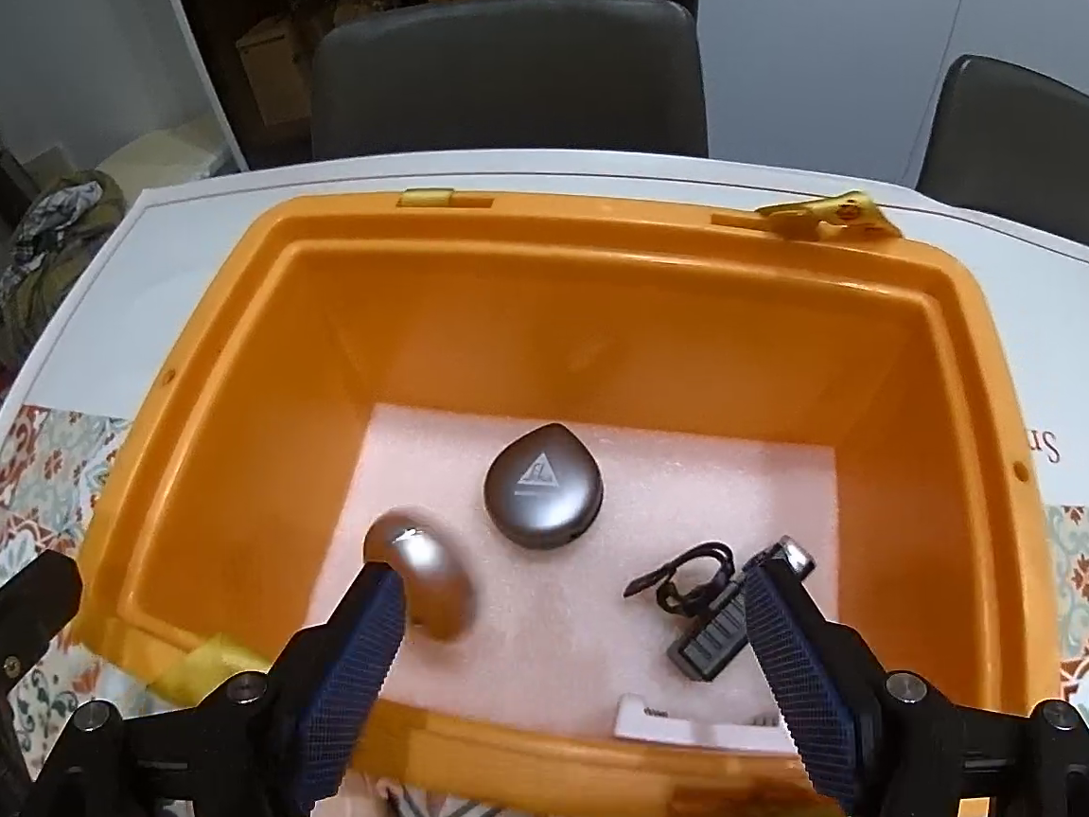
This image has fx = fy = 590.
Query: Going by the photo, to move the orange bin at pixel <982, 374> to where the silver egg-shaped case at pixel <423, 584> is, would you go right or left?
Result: left
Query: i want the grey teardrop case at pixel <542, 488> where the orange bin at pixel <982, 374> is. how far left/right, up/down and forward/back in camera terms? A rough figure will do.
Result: right 149 mm, up 46 mm and back 103 mm
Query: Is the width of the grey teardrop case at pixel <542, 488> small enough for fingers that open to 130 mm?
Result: yes
